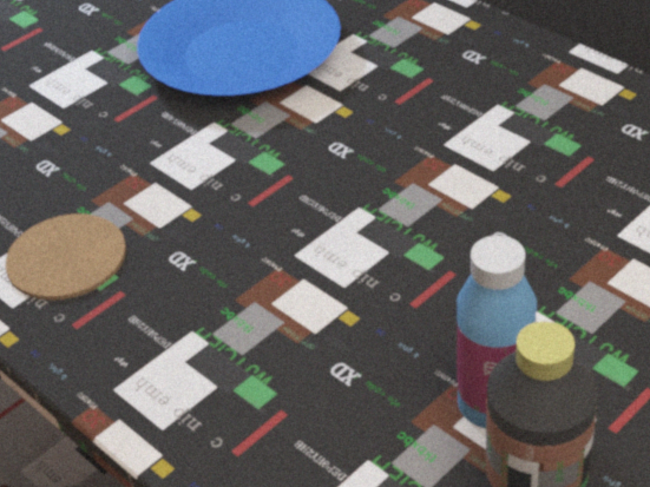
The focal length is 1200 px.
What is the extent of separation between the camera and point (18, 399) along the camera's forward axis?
1.936 meters

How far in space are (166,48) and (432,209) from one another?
0.308 m

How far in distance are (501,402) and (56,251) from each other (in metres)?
0.389

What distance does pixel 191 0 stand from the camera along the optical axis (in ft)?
3.588

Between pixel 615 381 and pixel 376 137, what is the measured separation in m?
0.302

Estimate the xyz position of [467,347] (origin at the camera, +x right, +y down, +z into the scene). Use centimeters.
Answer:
(8.3, 6.1, 69.7)

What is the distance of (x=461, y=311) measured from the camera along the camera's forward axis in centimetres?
68.6

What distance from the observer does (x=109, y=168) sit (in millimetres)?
957

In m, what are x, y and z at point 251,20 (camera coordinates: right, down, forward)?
(-0.066, -0.201, 1.090)

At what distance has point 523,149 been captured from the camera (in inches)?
36.72

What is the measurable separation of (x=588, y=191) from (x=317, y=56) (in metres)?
0.268

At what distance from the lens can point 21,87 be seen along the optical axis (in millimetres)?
1047

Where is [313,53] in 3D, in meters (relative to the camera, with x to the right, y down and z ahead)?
(-0.010, -0.162, 1.029)

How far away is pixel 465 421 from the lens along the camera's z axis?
0.743 meters

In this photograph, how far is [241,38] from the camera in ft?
3.510

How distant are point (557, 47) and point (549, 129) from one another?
0.114 meters

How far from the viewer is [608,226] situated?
0.860 m
